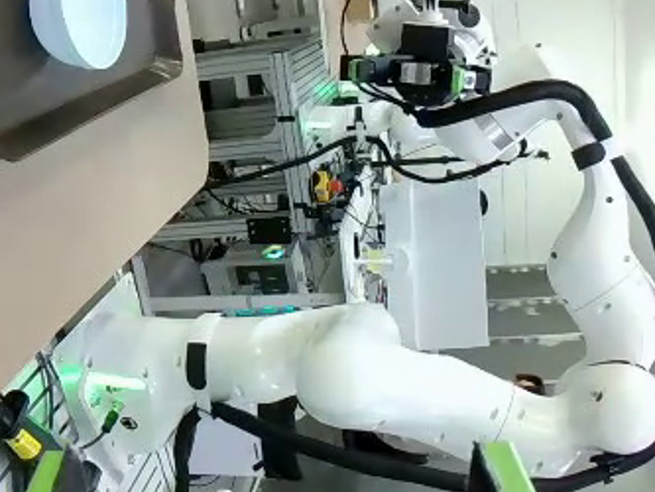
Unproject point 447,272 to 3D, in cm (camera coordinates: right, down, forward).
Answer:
(41.7, 9.2, 246.1)

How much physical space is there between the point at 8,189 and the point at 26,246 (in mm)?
51

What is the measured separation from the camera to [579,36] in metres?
4.49

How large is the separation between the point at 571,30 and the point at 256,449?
3.53 m

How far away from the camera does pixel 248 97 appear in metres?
2.86

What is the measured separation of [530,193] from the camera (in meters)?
4.93

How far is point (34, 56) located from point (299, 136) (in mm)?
1699

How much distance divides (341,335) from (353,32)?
197.7cm

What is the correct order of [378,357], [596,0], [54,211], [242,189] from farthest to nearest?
[596,0]
[242,189]
[378,357]
[54,211]

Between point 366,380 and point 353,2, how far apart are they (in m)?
2.09

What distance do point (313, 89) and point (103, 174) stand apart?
1822 millimetres

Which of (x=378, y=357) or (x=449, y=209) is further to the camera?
(x=449, y=209)

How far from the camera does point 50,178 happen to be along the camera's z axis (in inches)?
22.98

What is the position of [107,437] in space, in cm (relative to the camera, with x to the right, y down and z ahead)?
(-28.7, 24.9, 87.9)

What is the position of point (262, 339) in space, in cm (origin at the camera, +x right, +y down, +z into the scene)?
(-7.8, 11.2, 85.1)

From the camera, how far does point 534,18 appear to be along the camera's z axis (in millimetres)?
4515

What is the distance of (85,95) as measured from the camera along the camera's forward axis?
0.63 m

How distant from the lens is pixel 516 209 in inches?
196.80

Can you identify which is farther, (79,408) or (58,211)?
(79,408)

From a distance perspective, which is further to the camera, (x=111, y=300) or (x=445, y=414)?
(x=111, y=300)

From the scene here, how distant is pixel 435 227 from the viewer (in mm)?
2513

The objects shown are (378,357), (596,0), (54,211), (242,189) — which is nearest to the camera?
(54,211)

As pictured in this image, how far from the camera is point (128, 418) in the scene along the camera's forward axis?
876 millimetres
